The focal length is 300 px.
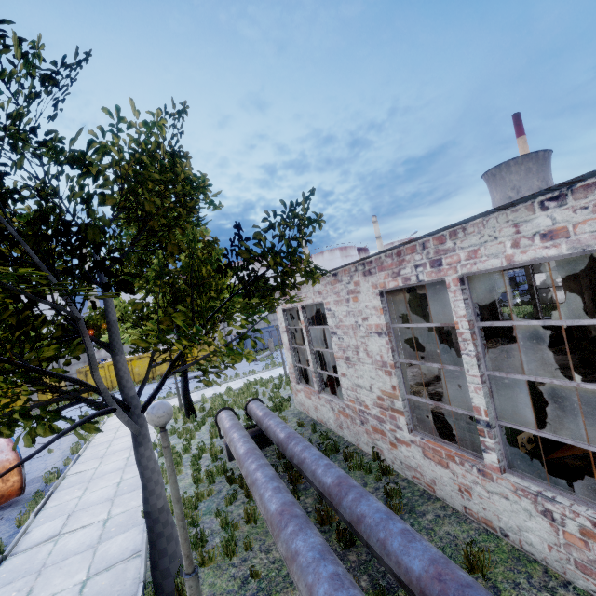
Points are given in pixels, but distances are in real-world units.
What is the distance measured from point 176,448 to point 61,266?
8.18 metres

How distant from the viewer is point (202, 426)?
12.8 metres

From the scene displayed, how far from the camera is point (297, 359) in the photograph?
12.3 m

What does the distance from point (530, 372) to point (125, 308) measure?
16.4 meters

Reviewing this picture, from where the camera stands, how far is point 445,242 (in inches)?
187

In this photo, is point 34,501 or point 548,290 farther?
point 548,290

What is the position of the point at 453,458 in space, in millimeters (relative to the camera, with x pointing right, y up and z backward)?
(2815, -2916, -5410)

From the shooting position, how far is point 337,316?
8242 mm

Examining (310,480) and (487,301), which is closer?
(310,480)

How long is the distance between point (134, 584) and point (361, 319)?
670 cm

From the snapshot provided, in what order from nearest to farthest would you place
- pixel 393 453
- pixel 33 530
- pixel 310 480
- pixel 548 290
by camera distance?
pixel 310 480
pixel 393 453
pixel 33 530
pixel 548 290

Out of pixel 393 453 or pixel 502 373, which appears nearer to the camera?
pixel 502 373

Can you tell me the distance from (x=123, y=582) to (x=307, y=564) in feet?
14.1

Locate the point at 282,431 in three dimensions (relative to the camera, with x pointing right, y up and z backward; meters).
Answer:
(-0.39, -3.35, -7.47)

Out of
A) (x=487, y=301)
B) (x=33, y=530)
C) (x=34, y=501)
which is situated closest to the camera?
(x=33, y=530)

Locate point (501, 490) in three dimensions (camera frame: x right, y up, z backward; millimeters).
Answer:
(3169, -2995, -4641)

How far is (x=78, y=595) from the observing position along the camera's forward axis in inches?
211

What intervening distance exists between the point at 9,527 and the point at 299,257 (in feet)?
35.3

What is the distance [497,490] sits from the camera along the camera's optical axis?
470 centimetres

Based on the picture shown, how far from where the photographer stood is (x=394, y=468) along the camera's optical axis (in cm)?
711

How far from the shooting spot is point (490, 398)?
4668mm

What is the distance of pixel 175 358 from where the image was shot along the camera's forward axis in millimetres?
5090

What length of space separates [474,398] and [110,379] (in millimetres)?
30093
